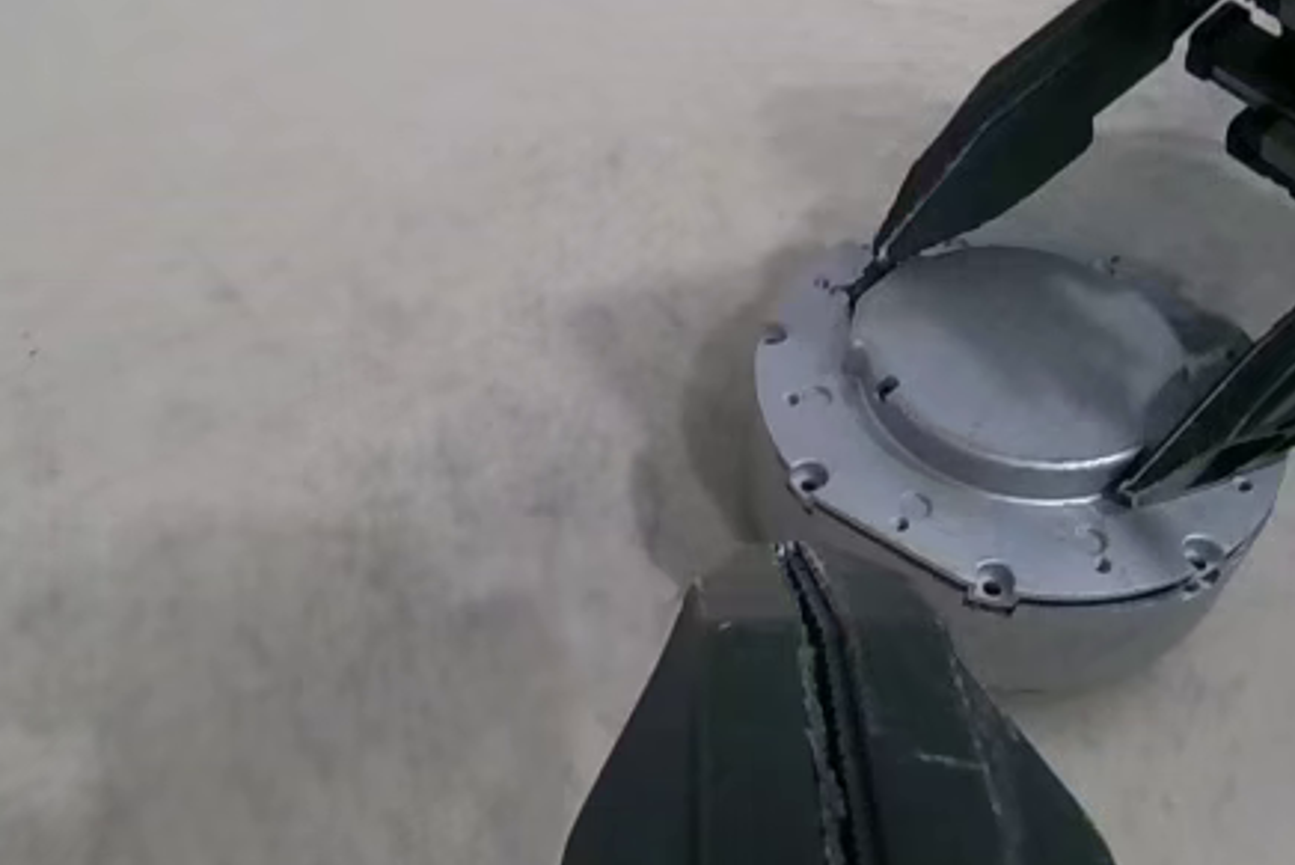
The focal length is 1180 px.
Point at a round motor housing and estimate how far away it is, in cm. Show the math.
Pixel: (957, 417)
Endpoints: (770, 327), (1233, 570)
Apparent span = sqrt((1233 - 770)^2 + (570 - 327)^2) = 523 px
Real span: about 8.9 cm
Depth = focal length * real span / apparent span = 1180 * 8.9 / 523 = 20.1 cm
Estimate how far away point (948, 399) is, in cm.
19.7
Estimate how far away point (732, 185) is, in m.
0.30
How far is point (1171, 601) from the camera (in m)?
0.18
